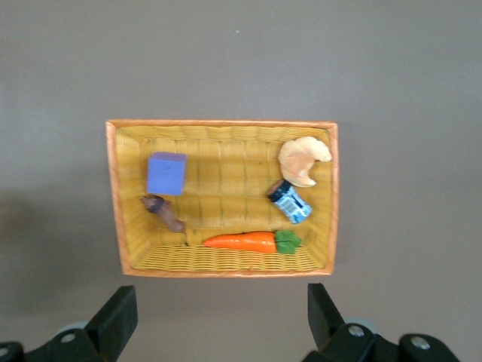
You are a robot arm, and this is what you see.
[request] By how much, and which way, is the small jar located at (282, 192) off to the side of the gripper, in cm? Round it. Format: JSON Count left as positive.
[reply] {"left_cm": -9}
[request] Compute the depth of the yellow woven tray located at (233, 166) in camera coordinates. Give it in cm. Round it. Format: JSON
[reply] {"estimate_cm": 57}
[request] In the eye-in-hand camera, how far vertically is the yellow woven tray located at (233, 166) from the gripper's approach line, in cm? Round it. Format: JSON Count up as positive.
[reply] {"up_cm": 4}
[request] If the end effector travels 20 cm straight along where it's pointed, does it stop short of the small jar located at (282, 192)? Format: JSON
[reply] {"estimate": true}
